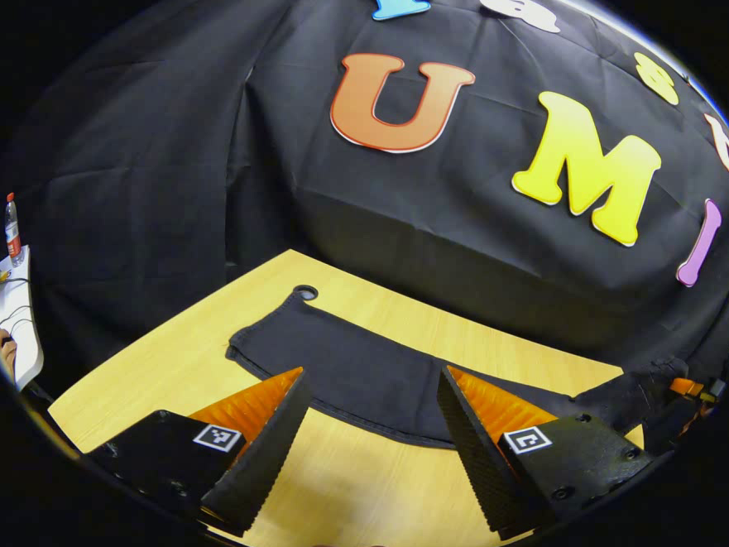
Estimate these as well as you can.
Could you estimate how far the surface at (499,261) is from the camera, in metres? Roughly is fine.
0.50 metres
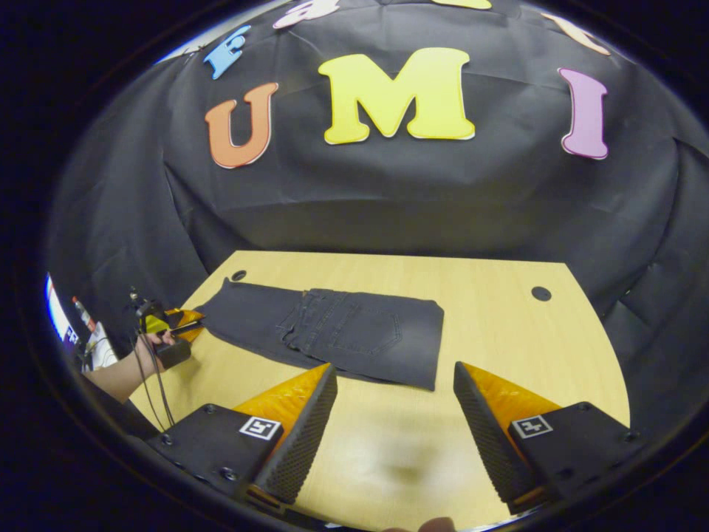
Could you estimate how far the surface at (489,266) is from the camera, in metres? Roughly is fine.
0.57 metres
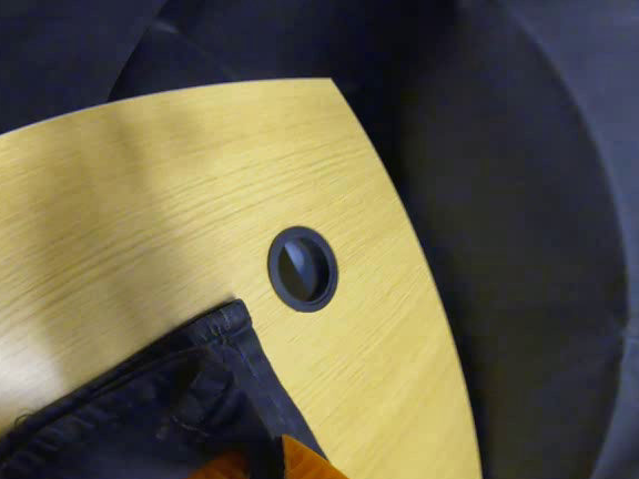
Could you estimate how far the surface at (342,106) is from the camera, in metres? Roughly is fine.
0.31 metres
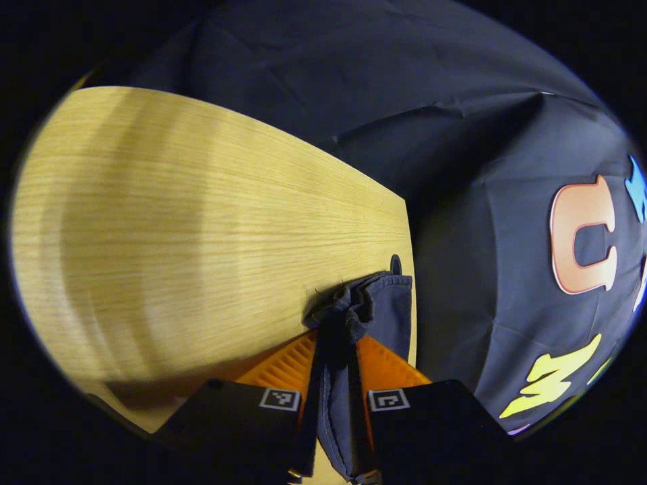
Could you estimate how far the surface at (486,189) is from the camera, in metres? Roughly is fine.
0.32 metres
